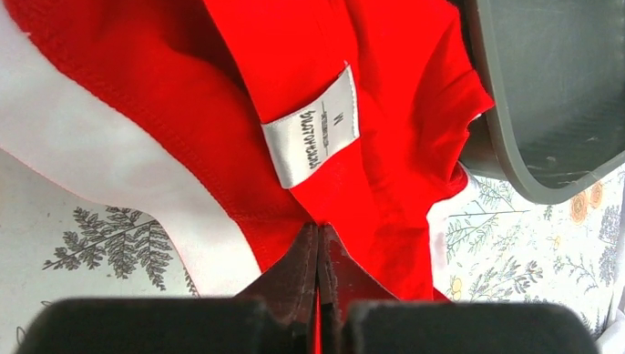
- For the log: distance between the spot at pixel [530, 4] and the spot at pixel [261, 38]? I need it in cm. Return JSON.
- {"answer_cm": 27.2}
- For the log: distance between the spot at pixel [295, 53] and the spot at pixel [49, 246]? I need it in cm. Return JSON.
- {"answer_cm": 10.4}
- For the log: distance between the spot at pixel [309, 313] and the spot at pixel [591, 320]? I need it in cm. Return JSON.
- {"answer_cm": 45.8}
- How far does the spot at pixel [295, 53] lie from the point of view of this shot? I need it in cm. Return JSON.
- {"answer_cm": 11.5}
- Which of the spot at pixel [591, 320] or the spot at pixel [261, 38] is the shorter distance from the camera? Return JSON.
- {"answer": "spot at pixel [261, 38]"}
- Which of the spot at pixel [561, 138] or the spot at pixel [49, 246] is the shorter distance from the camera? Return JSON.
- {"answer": "spot at pixel [49, 246]"}
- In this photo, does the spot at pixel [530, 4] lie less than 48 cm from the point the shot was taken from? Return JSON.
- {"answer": true}
